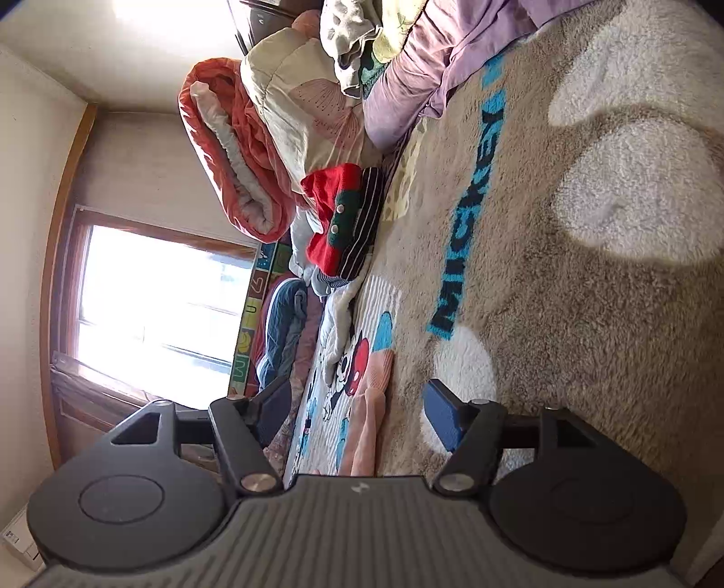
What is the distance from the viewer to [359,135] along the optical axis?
1.781ft

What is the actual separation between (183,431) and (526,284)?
0.135m

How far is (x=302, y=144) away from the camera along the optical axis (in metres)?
0.613

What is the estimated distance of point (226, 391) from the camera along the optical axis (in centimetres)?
203.3

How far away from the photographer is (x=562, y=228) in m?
0.112

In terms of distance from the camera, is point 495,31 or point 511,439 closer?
point 511,439

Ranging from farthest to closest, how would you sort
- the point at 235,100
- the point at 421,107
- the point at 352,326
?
the point at 235,100, the point at 352,326, the point at 421,107

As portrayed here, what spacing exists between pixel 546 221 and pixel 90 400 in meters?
2.673

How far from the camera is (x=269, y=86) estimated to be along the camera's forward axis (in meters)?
0.564

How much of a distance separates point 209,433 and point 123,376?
2.463 meters

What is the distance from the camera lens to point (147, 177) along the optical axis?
174.6cm

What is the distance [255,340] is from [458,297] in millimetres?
1814

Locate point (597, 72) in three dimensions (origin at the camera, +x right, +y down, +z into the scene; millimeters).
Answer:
(101, -99, 89)

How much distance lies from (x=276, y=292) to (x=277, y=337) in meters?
0.209

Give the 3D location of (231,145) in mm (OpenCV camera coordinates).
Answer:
(-335, -423, 781)

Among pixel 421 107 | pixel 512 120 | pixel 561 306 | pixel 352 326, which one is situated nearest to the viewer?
pixel 561 306

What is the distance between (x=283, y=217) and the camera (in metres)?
0.925

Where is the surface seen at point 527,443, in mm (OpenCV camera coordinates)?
(45, 37, 76)

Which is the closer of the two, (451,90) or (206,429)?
(206,429)

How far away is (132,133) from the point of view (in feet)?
5.524

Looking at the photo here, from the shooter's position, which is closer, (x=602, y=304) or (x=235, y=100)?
(x=602, y=304)

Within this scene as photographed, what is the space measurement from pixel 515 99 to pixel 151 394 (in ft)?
7.759

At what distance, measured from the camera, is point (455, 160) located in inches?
9.86
